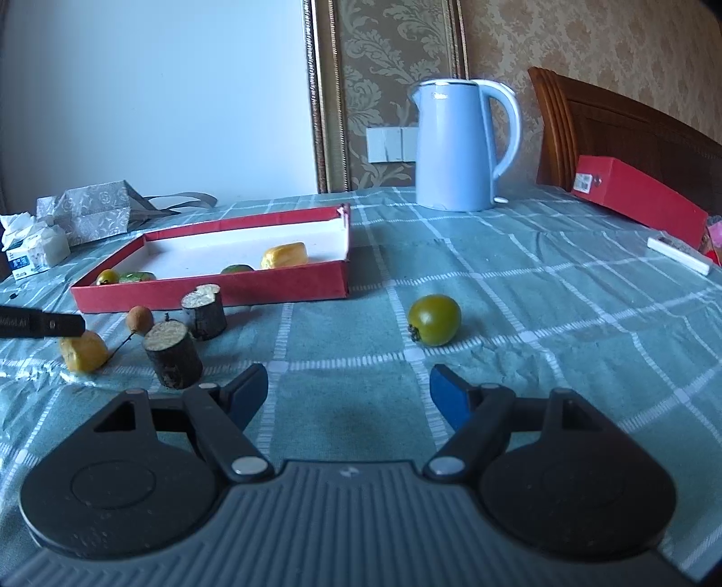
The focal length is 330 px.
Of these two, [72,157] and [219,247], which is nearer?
[219,247]

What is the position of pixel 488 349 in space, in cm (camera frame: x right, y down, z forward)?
(9.3, 4.2, 20.7)

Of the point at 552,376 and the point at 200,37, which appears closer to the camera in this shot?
the point at 552,376

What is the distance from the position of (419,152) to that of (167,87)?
27.87 inches

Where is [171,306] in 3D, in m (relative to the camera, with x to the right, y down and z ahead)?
(-0.167, 0.019, 0.287)

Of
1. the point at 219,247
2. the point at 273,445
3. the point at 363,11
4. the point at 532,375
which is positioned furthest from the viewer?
the point at 363,11

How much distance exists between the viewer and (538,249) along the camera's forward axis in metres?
0.36

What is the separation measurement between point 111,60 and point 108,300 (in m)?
0.91

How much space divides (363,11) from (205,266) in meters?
0.73

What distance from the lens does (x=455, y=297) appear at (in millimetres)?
277

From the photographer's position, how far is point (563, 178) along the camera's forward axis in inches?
29.29

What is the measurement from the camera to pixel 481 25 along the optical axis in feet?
2.25

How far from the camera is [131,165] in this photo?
785 mm

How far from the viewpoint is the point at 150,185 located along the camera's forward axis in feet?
2.67

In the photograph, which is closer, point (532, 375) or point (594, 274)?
point (532, 375)

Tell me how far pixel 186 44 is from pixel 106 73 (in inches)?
11.42

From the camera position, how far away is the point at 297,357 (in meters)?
0.22

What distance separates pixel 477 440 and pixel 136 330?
0.28 m

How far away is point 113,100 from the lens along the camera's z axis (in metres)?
0.70

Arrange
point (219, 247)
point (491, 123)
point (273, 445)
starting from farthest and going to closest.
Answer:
point (491, 123) > point (219, 247) > point (273, 445)

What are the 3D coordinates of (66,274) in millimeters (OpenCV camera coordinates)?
(-465, -21, 411)

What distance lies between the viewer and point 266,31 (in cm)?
66.0

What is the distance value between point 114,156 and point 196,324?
0.89 meters
